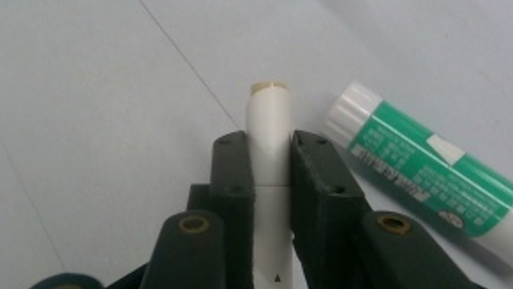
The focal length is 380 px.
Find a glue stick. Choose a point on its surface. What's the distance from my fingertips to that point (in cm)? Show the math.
Where the fingertips would meet: at (265, 171), depth ≈ 11.2 cm
Glue stick: at (492, 208), depth ≈ 13.4 cm
Forward = object depth - fingertip depth = 13.4 - 11.2 = 2.2 cm
Right of the fingertips ≈ 8.2 cm
Down from the fingertips ≈ 1.5 cm
Distance = √(forward² + right² + down²) = √(2.2² + 8.2² + 1.5²) = 8.6 cm
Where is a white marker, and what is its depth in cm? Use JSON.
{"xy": [268, 108], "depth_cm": 10.1}
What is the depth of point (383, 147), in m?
0.145
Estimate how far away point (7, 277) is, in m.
0.152
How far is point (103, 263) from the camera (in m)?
0.153
